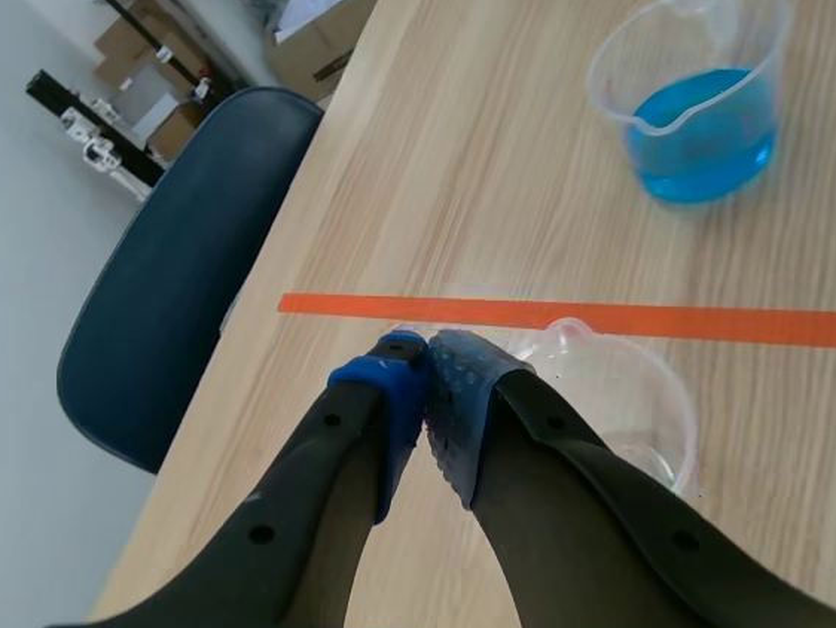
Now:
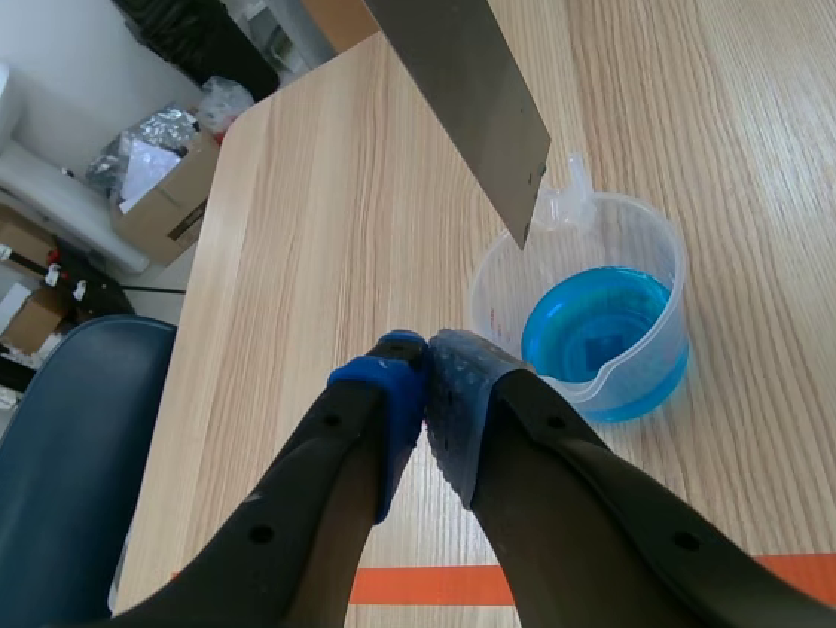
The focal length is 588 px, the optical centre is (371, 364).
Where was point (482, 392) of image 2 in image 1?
on the gripper
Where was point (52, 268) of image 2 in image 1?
[204, 81]
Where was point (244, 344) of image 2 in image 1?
[383, 126]
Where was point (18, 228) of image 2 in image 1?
[178, 38]
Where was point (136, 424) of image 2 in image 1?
[275, 183]
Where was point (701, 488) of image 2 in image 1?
[742, 259]
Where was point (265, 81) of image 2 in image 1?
out of view
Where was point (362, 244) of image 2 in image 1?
[510, 51]
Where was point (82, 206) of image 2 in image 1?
[240, 28]
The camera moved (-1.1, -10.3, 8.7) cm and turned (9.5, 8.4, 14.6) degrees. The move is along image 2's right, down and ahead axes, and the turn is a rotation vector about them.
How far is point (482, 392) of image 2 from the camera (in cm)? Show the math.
In image 1: it moves with the camera, so can't triangulate
Estimated depth ≈ 10.3 cm
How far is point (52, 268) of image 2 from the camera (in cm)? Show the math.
In image 1: (204, 81)
Lens distortion: small
Corrected for the turn = (204, 81) rotated by (-9.5, -8.4, -14.6) degrees = (64, 240)
Parallax in y = 240 - 268 = -28 px
Pixels from centre = 240 - 364 = -124 px
Depth = (focal length × move down - pixels from centre × move ahead) / parallax = (588 × (-10.3) - (-124) × 8.7) / (-28) = (-6056.4 - (-1078.8)) / (-28) = -4977.6 / (-28) = 177.8 cm
